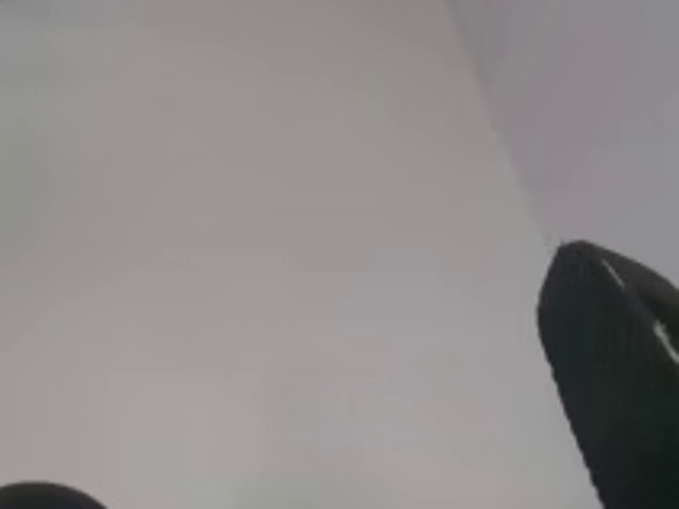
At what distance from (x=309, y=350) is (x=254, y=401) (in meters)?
0.03

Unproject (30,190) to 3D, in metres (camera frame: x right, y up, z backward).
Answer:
(-0.123, 0.026, -0.405)

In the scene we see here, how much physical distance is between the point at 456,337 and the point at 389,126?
5.14 inches

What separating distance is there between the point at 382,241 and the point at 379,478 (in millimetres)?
118

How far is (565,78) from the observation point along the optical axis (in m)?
0.47

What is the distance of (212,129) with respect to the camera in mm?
465

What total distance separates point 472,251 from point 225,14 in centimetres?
19.0

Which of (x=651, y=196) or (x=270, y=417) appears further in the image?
(x=651, y=196)

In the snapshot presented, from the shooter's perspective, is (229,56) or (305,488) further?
(229,56)

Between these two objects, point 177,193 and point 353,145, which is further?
point 353,145

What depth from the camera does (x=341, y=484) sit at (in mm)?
339

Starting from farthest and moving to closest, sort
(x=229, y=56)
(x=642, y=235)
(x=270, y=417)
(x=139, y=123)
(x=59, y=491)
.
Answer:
(x=229, y=56) → (x=139, y=123) → (x=642, y=235) → (x=270, y=417) → (x=59, y=491)

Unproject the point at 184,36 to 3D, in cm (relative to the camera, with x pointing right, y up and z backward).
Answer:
(-7.7, 10.7, -51.6)

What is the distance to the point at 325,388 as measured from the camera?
368 mm

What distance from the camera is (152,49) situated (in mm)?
500

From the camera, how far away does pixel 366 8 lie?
0.57 m

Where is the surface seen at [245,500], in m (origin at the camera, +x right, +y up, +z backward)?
(-0.029, -0.077, -0.324)

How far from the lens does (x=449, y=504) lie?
34.6cm

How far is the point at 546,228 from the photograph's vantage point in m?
0.47

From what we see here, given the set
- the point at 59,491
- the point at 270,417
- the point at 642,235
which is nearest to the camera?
the point at 59,491

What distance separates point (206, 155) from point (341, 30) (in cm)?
13.7

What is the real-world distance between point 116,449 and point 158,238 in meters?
0.10

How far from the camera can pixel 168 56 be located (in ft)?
1.64
